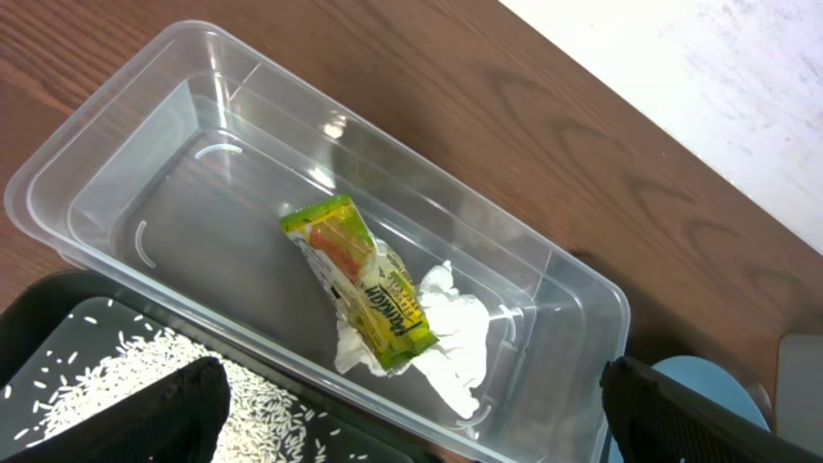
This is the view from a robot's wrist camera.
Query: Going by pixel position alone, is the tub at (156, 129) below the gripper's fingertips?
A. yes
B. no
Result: B. no
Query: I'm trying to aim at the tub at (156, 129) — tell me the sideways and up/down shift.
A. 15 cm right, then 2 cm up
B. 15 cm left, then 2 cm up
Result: B. 15 cm left, then 2 cm up
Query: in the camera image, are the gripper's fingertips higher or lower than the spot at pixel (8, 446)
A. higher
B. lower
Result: A. higher
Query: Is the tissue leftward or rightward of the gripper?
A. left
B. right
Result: B. right
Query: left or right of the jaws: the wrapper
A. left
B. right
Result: A. left
